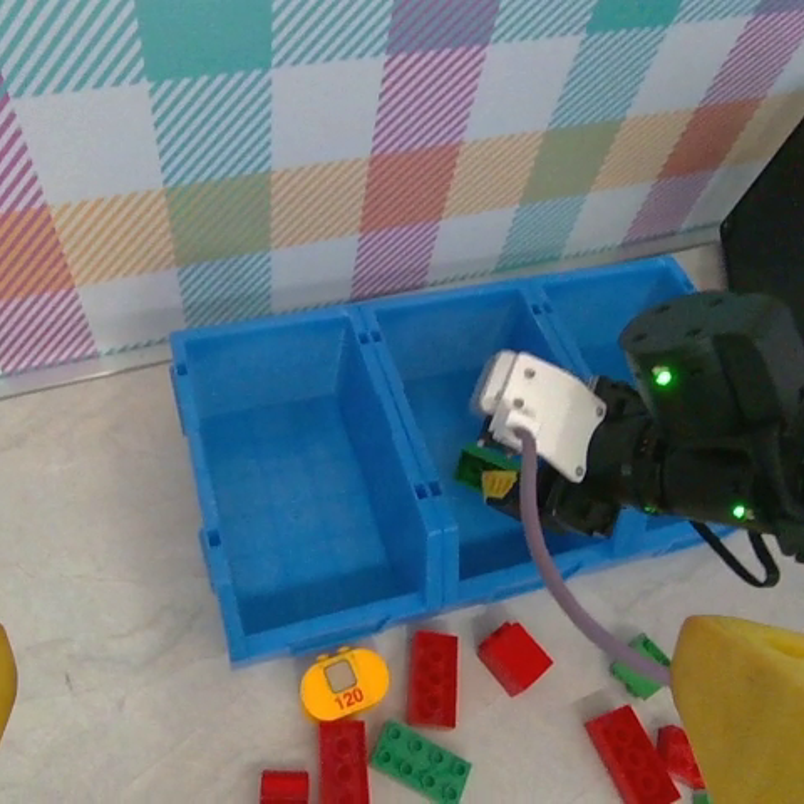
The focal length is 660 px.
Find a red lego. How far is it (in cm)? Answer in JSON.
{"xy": [633, 762], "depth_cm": 45.3}
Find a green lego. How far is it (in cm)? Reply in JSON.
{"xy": [429, 769], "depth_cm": 44.4}
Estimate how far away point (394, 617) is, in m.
0.462
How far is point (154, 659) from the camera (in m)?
0.483
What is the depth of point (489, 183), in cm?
63.6
